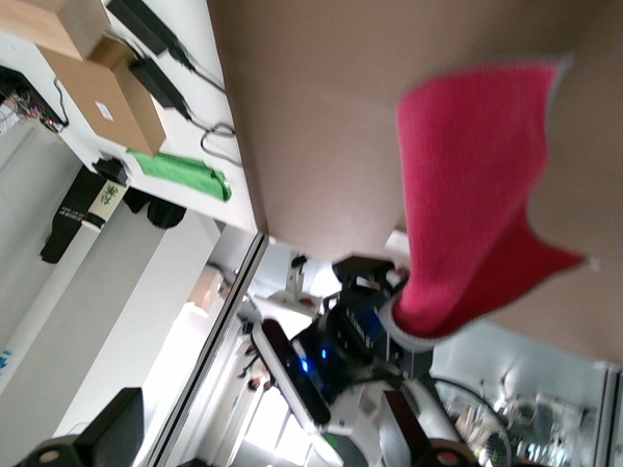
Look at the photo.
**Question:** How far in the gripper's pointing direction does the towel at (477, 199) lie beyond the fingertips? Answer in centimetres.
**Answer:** 19.7

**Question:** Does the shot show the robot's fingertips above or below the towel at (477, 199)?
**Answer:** below

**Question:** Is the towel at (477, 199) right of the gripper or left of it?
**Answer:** right

